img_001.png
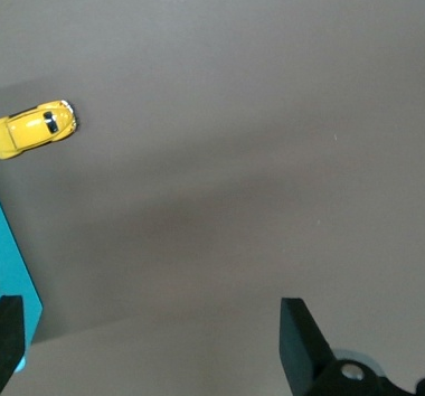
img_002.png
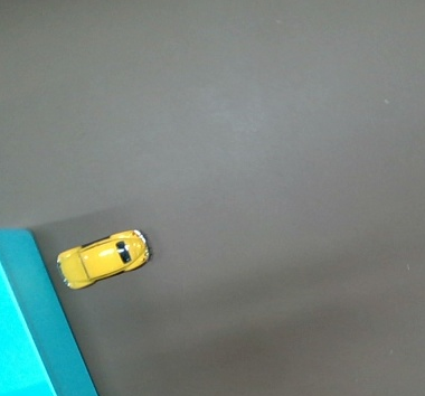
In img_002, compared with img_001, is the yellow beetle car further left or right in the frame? right
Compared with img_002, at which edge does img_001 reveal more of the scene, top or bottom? bottom
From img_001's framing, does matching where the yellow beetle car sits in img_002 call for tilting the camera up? yes
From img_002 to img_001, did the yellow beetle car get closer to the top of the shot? yes
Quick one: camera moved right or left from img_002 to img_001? right
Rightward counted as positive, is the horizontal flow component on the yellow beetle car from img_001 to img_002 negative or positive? positive
